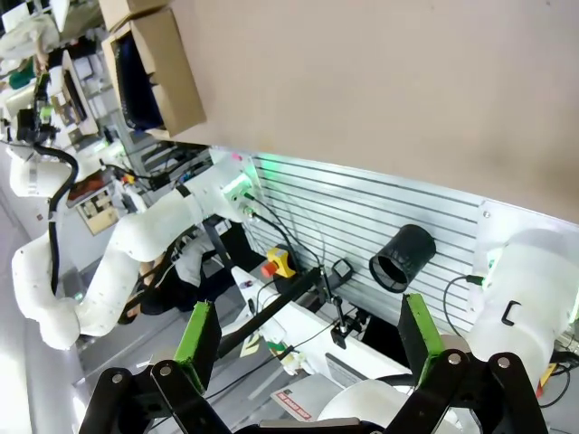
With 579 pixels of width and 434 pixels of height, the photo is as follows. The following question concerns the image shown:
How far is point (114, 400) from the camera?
8.0 cm

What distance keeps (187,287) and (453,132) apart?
2.80 m

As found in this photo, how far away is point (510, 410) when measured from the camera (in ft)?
0.22

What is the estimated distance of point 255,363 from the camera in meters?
3.16

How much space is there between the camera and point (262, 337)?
4.258 ft

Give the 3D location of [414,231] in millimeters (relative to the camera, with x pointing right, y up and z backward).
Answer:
(220, -13, -552)

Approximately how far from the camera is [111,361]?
337.8 cm

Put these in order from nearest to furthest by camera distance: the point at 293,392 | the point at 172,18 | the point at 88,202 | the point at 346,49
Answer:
the point at 346,49 < the point at 172,18 < the point at 293,392 < the point at 88,202

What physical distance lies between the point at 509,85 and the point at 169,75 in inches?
20.96

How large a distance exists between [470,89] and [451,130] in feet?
0.15

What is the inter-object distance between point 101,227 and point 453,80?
3228 mm

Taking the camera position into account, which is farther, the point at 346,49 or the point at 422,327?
the point at 346,49

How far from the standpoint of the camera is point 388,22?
9.89 inches

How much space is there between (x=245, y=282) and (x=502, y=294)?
88.2 cm

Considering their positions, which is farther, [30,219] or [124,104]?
[30,219]

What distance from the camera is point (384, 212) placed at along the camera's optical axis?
0.61 metres

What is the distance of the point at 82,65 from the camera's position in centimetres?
367.0

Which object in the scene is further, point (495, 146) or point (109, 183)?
point (109, 183)

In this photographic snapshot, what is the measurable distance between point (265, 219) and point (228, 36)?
1.799 ft

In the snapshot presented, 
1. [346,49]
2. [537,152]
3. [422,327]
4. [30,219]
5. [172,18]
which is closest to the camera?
[422,327]

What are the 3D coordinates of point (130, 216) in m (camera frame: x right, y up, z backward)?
(-0.388, 0.017, -0.740)

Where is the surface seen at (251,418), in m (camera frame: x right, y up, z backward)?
(-0.332, -1.706, -2.530)

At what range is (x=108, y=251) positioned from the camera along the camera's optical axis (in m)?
0.75
